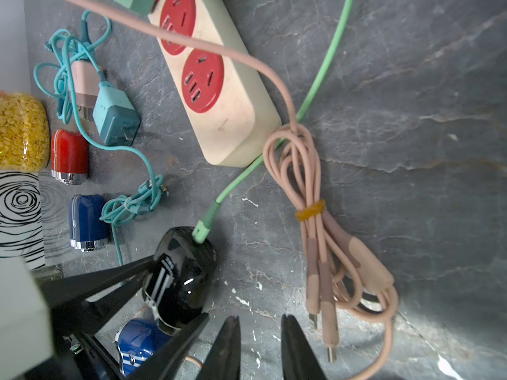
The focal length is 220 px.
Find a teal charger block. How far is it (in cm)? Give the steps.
Location: (117, 120)
Endpoints: (94, 122), (132, 106)
Span in the image = √((132 - 94)² + (122 - 106)²) = 41 px
Real span ≈ 4.4 cm
Depth = focal length · real span / span in the image = 220 · 4.4 / 41 = 23.6 cm
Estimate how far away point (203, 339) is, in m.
0.21
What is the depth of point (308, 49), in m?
0.13
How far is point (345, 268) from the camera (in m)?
0.12
